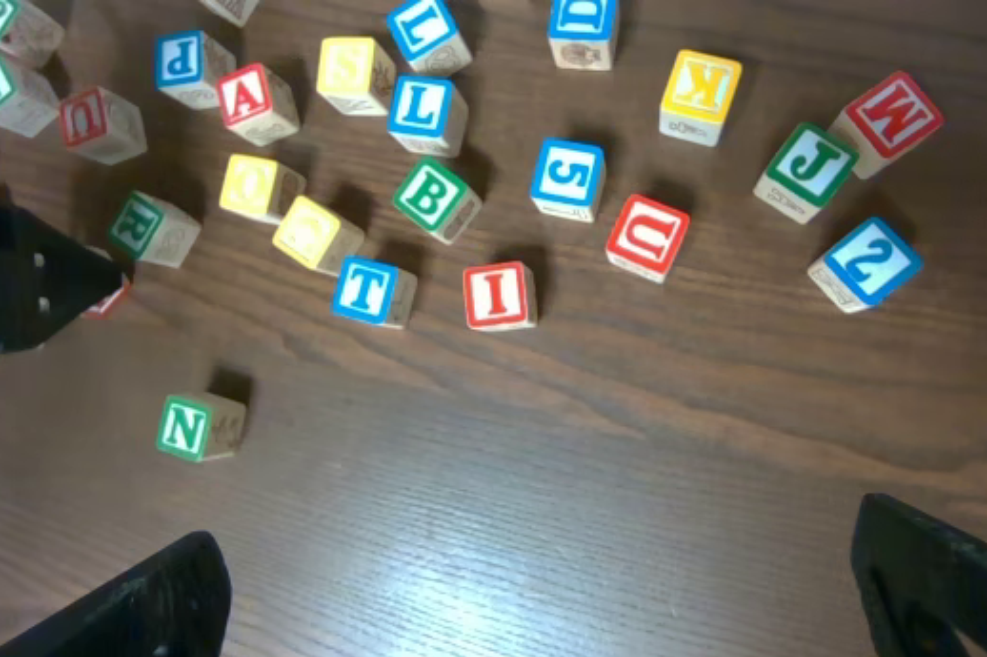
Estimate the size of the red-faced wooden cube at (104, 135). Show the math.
Physical size ≈ 4.2 cm
Edges: (90, 91), (114, 163)
Apparent size = sqrt((114 - 90)^2 + (163 - 91)^2) = 76 px
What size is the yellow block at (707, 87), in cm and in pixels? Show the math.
Physical size ≈ 3.0 cm
Edges: (670, 78), (735, 95)
Apparent size = sqrt((735 - 670)^2 + (95 - 78)^2) = 67 px
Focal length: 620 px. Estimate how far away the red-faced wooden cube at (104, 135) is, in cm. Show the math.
Distance = focal length * physical size / apparent size = 620 * 4.2 / 76 = 34.3 cm
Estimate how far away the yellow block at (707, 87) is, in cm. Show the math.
Distance = focal length * physical size / apparent size = 620 * 3.0 / 67 = 27.8 cm
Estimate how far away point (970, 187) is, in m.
0.29
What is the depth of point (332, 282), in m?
0.35
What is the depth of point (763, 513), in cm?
29.6
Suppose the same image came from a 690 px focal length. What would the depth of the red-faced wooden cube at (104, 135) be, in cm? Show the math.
Distance = focal length * physical size / apparent size = 690 * 4.2 / 76 = 38.1 cm
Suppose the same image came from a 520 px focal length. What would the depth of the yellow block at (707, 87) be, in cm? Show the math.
Distance = focal length * physical size / apparent size = 520 * 3.0 / 67 = 23.3 cm
